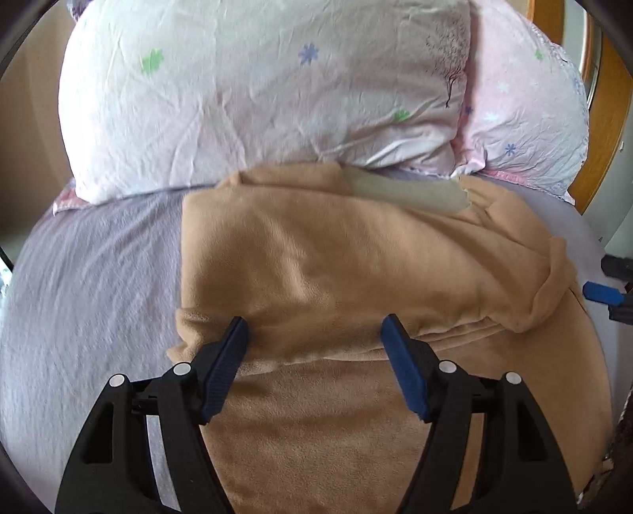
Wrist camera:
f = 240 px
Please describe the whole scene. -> A piece of tan, soft-looking fabric lies partly folded on a bed with a pale purple sheet. Pillows in light, patterned covers rest at the far end, and black gripper fingers with dark blue tips reach in from the bottom of the view.
how far is the point at (253, 359) from the point at (303, 460) in real life
A rough figure will do. -> approximately 59 mm
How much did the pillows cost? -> I can't tell from the photo.
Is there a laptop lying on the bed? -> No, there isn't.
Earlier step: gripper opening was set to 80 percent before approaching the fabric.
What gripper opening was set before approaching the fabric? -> The gripper opening was set to 80 percent.
